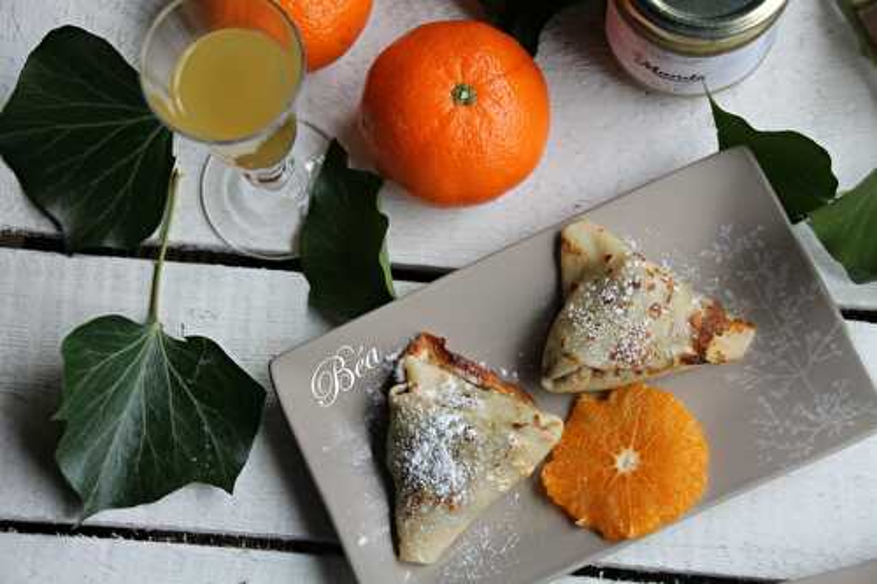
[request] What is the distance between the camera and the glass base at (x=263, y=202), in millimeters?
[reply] Its depth is about 647mm.
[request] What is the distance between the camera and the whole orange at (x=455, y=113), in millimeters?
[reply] Its depth is about 590mm.
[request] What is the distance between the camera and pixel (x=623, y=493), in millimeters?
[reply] Its depth is about 606mm.
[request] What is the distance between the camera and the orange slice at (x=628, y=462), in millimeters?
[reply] Its depth is about 610mm.
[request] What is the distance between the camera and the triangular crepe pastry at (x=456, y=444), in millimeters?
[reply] Its depth is about 609mm.
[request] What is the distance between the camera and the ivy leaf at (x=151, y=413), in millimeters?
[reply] Its depth is about 621mm.
